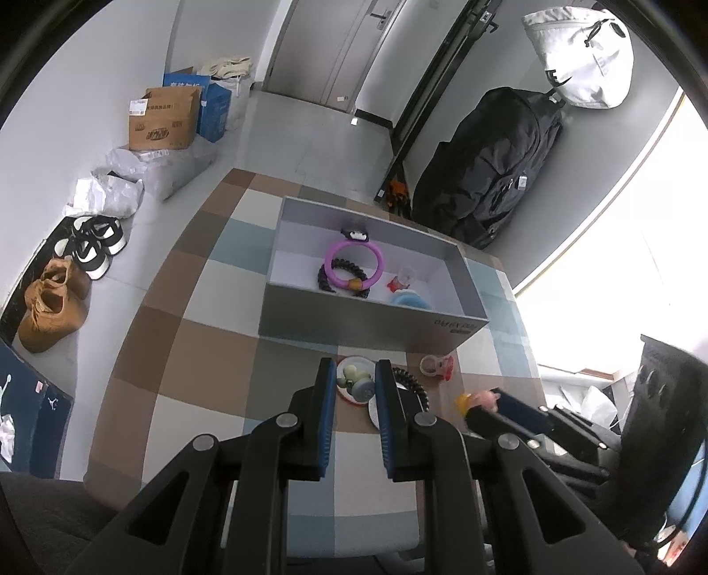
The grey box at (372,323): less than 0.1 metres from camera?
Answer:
No
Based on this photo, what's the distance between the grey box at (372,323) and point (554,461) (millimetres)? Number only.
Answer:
152
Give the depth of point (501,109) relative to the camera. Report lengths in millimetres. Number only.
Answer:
397
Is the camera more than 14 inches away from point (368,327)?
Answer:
No
